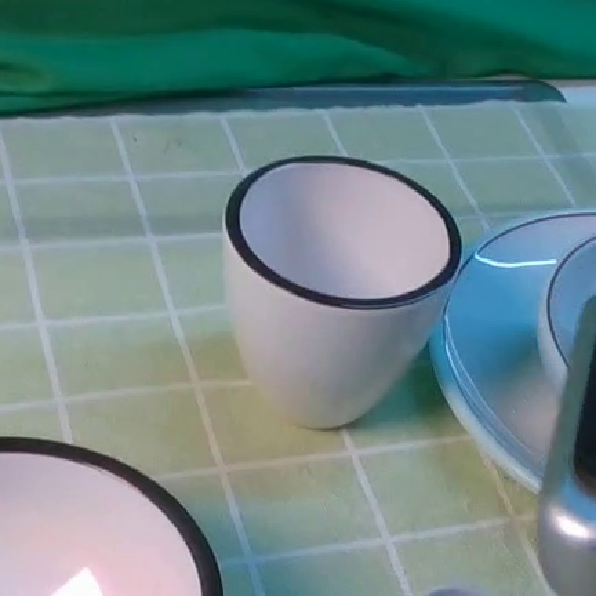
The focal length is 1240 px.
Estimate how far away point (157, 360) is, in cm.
45.8
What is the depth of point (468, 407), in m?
0.443
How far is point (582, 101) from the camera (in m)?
0.631
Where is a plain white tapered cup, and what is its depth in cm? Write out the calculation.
Pixel: (342, 240)
Edge pixels: (342, 157), (342, 425)
Apparent size = 425 - 157 = 268 px
Real size ≈ 9.2 cm
Distance = focal length * real size / apparent size = 1240 * 9.2 / 268 = 42.6 cm
